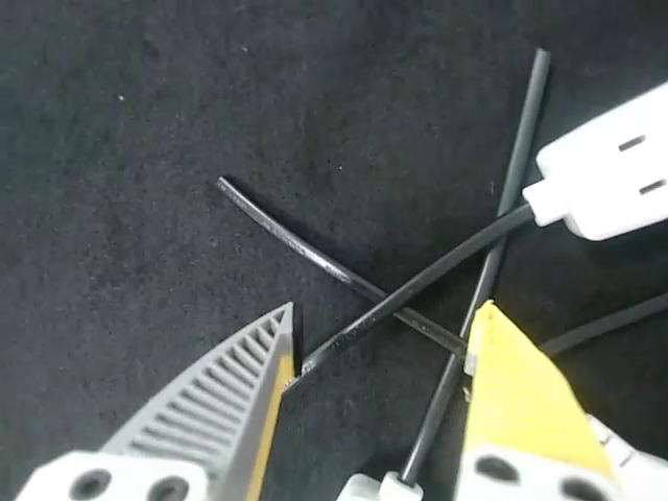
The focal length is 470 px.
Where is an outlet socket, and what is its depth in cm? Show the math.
Pixel: (615, 173)
Edges: (586, 122), (639, 227)
Span in the image = sqrt((639 - 586)**2 + (227 - 122)**2) = 118 px
Physical span ~ 2.9 cm
Depth = focal length * physical span / span in the image = 470 * 2.9 / 118 = 11.6 cm
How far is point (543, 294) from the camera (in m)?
0.140
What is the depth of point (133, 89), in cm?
15.7
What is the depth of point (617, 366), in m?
0.137
